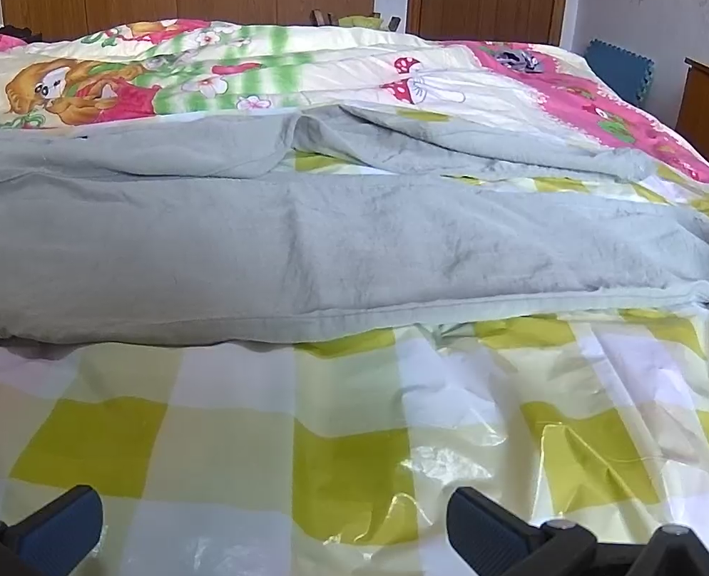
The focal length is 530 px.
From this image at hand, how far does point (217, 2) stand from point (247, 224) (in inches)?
84.26

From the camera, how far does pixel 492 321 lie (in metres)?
0.277

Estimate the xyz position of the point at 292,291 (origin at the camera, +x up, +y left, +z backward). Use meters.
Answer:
(-0.002, 0.033, -0.282)

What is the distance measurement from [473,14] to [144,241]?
9.650 ft

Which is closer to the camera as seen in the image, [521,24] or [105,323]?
[105,323]

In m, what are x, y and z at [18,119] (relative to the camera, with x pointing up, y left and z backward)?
(0.265, 0.472, -0.626)

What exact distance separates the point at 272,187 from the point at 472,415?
24.1 cm

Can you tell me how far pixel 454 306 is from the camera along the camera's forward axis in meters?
0.284

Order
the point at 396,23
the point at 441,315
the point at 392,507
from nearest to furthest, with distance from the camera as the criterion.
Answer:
the point at 392,507, the point at 441,315, the point at 396,23

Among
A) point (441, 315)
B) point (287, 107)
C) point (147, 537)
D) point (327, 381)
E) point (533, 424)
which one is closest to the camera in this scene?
point (147, 537)

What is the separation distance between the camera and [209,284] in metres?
0.276

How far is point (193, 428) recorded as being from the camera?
195mm

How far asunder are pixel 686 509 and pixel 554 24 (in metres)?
3.239

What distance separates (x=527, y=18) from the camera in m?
2.690

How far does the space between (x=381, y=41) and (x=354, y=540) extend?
107.6 cm

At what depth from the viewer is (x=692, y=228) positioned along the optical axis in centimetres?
41.5

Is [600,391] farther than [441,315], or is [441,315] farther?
[441,315]

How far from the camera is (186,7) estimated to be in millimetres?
2010

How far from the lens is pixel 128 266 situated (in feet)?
0.923

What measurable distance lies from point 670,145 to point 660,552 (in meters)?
0.900

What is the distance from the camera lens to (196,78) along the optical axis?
0.666m

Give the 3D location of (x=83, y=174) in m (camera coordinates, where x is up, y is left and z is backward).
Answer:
(0.098, 0.213, -0.378)
